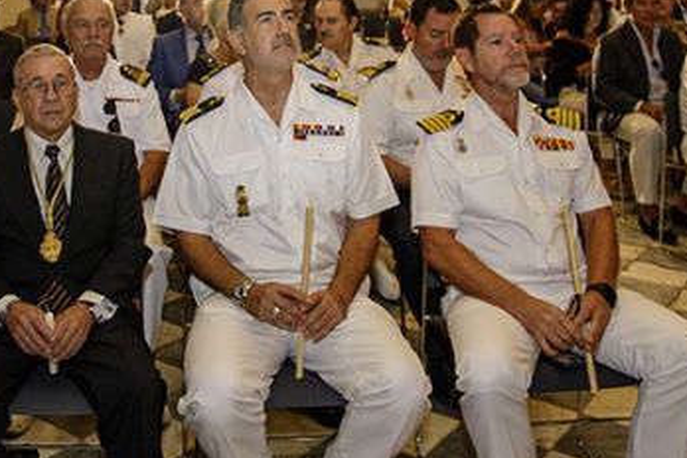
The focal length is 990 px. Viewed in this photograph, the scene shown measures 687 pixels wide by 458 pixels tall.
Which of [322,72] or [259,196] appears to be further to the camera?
[322,72]

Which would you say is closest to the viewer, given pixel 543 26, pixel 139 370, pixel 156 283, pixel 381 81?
pixel 139 370

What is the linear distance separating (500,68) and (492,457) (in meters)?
1.08

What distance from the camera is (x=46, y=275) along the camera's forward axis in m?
2.68

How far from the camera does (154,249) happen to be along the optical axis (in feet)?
11.6

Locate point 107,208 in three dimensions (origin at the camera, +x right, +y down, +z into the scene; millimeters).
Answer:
(-659, -57, 2738)

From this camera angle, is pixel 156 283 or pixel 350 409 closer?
pixel 350 409

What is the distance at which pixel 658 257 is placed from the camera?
5490 mm

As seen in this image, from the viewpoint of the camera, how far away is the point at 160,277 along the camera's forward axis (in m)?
3.61

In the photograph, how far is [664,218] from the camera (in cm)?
604

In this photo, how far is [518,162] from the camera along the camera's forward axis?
288cm

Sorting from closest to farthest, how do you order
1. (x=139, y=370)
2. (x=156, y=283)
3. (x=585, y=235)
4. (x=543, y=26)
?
(x=139, y=370), (x=585, y=235), (x=156, y=283), (x=543, y=26)

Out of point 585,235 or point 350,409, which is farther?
point 585,235

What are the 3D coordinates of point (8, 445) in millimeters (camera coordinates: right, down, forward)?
(-836, 541, 2467)

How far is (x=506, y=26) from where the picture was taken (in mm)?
2873

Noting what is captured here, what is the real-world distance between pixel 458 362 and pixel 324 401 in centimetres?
35

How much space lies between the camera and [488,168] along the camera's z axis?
2849mm

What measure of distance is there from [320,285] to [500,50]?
84cm

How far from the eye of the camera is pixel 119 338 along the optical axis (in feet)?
8.44

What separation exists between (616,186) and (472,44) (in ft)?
14.4

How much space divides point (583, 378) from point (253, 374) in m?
0.85

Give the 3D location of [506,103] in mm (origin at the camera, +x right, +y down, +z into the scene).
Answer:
(473, -367, 2933)

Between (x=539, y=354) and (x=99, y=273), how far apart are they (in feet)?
3.89
